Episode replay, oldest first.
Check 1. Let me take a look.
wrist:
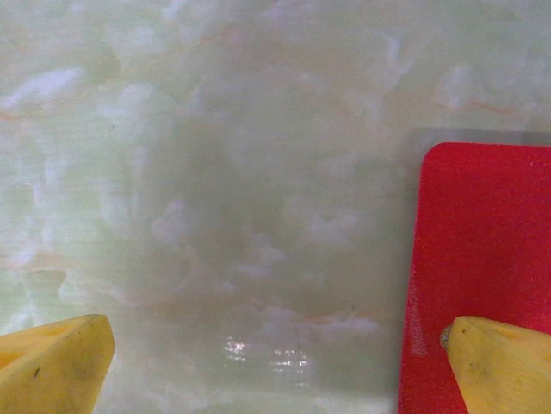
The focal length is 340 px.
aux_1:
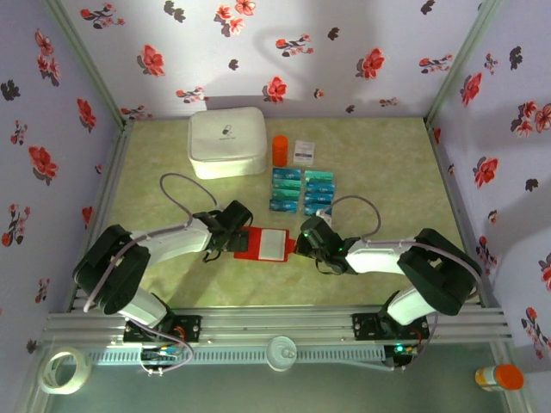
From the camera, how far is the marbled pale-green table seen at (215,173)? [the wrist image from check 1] Around 4.1in.
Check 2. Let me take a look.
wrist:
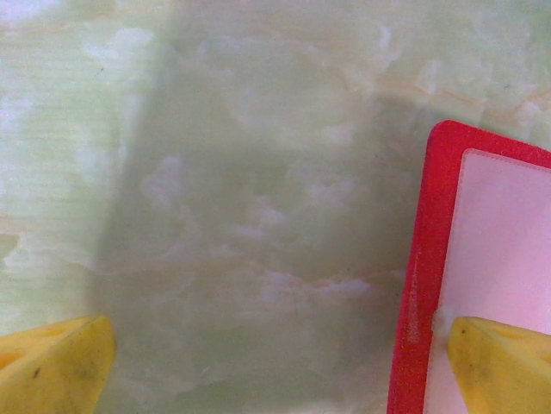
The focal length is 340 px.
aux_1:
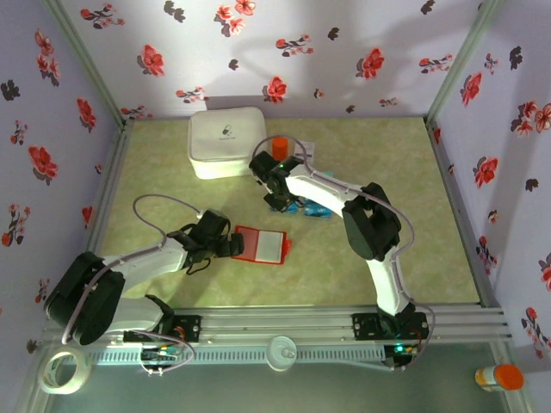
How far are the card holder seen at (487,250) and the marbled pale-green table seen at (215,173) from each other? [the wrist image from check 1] That's roughly 3.2in.
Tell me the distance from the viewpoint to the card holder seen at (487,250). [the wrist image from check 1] That's 3.7in.
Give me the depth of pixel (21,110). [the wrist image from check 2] Looks like 3.6in.
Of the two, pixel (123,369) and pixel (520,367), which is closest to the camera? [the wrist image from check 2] Going with pixel (520,367).
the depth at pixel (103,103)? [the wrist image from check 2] Approximately 3.7in.
